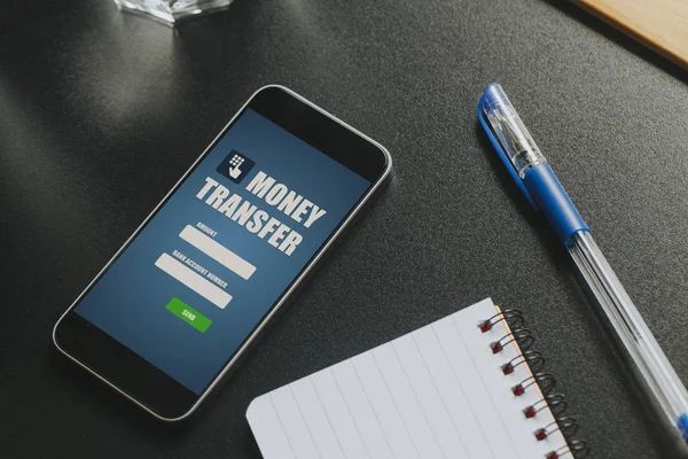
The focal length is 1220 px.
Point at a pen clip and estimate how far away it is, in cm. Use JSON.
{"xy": [503, 154], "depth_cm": 42.7}
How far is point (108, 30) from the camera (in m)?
0.46
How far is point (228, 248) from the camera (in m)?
0.42
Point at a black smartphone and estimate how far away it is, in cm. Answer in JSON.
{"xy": [223, 251], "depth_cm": 41.7}
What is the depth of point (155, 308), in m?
0.41
